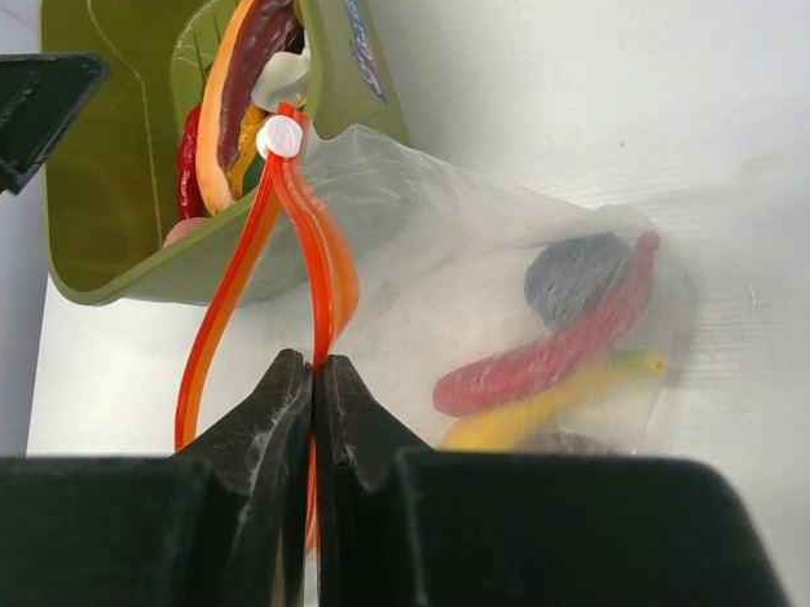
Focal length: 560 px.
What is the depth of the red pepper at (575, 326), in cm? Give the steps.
True span ≈ 15.1 cm
Endpoints: (452, 415), (653, 271)
Span in the image = sqrt((653 - 452)^2 + (415 - 271)^2) = 247 px
Distance from the camera = focal length * true span / span in the image = 560 * 15.1 / 247 = 34.2 cm
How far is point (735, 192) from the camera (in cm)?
31.7
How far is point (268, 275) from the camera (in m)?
0.460
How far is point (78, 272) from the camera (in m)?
0.430
